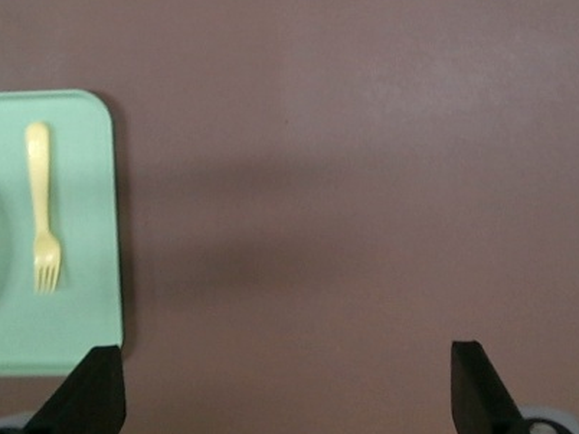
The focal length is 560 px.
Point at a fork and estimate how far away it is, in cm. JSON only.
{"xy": [48, 250], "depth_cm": 52.3}
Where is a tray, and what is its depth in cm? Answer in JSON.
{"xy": [12, 332], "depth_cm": 53.1}
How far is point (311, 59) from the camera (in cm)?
50.7
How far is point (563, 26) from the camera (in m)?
0.495
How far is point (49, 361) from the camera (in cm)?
53.1
